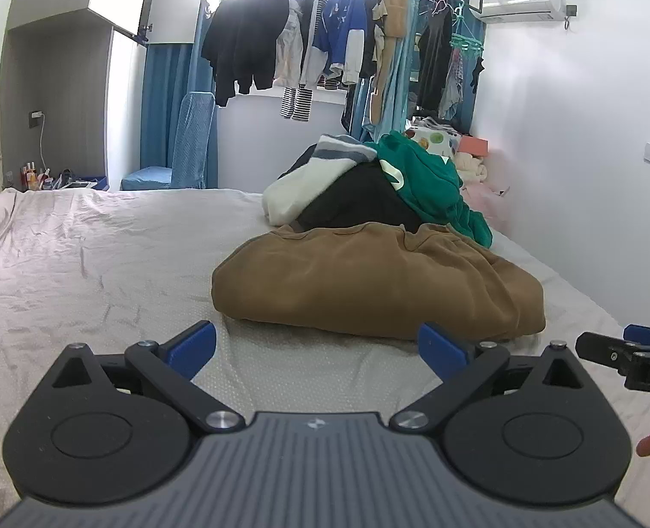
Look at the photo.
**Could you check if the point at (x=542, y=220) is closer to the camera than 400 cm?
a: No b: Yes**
b

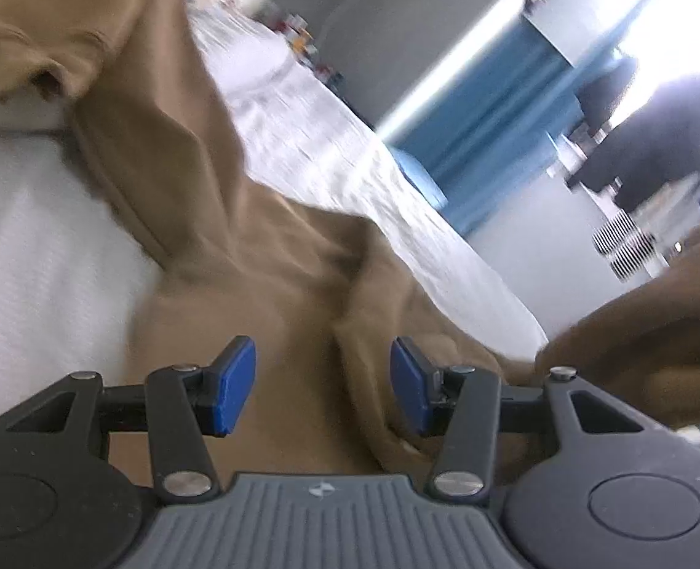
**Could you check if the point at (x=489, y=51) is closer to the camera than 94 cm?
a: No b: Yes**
a

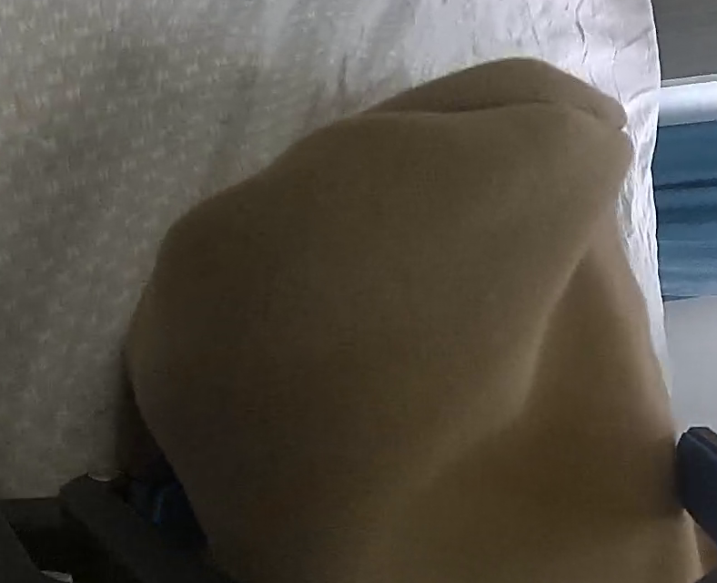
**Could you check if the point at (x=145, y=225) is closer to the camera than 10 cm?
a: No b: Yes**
a

